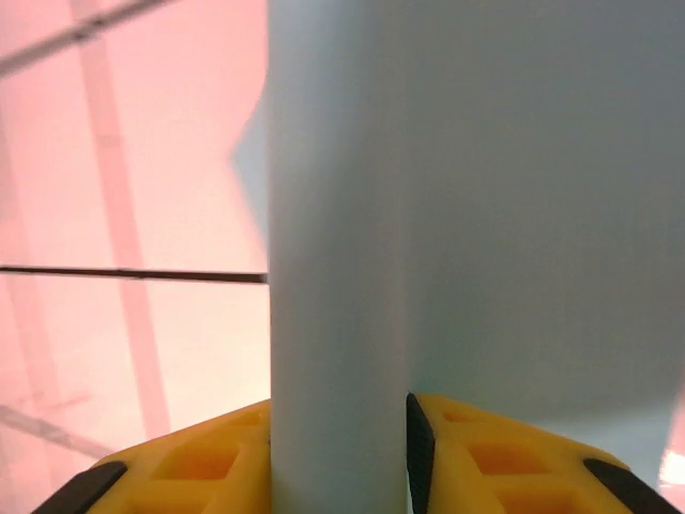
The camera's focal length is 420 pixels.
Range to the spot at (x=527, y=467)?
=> The camera is separated from the spot at (x=527, y=467) by 7 centimetres.
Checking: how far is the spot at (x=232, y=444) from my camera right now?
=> Looking through the camera, the spot at (x=232, y=444) is about 7 centimetres away.
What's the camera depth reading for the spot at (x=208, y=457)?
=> From the viewpoint of this photo, the spot at (x=208, y=457) is 7 centimetres away.
